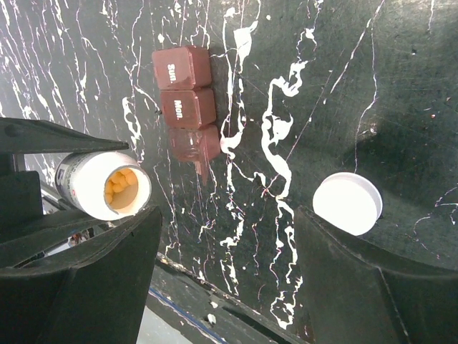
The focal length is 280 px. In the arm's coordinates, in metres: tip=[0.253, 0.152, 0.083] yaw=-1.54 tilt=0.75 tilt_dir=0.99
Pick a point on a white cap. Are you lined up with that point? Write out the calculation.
White cap: at (347, 200)
Where the gripper would land if lowered straight down: (288, 167)
Gap right in the picture ≈ 0.046 m
Gap up in the picture ≈ -0.004 m
Picture right, in the arm's axes = (cos(yaw), sin(yaw)) = (cos(-1.54), sin(-1.54)) = (0.031, -1.000)
Picture up, in the arm's axes = (-sin(yaw), cos(yaw)) = (1.000, 0.031)
Move = gap right × picture right + gap up × picture up = 0.046 × (0.031, -1.000) + (-0.004) × (1.000, 0.031) = (-0.003, -0.046) m
New position = tip + move = (0.253, 0.152) + (-0.003, -0.046) = (0.250, 0.106) m
Distance to move = √((-0.003)² + (-0.046)²) = 0.046 m
Lined up (within 0.02 m)? 0.046 ≥ 0.02, so no
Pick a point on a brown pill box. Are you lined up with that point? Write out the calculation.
Brown pill box: at (182, 68)
Where the gripper would land if lowered straight down: (288, 167)
Gap right in the picture ≈ -0.074 m
Gap up in the picture ≈ 0.063 m
Picture right, in the arm's axes = (cos(yaw), sin(yaw)) = (cos(-1.54), sin(-1.54)) = (0.031, -1.000)
Picture up, in the arm's axes = (-sin(yaw), cos(yaw)) = (1.000, 0.031)
Move = gap right × picture right + gap up × picture up = -0.074 × (0.031, -1.000) + 0.063 × (1.000, 0.031) = (0.061, 0.076) m
New position = tip + move = (0.253, 0.152) + (0.061, 0.076) = (0.314, 0.228) m
Distance to move = √(0.061² + 0.076²) = 0.097 m
Lined up (within 0.02 m)? 0.097 ≥ 0.02, so no
